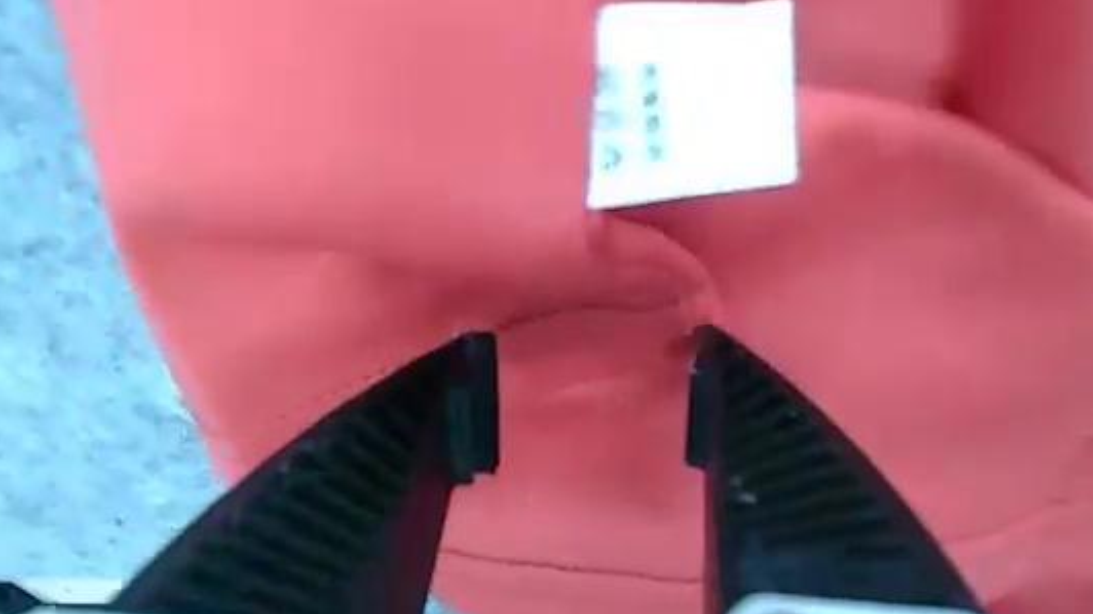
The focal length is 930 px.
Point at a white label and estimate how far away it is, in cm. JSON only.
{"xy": [693, 103], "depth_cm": 12.4}
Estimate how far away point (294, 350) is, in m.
0.144
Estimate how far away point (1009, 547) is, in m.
0.162
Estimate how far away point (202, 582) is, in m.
0.084
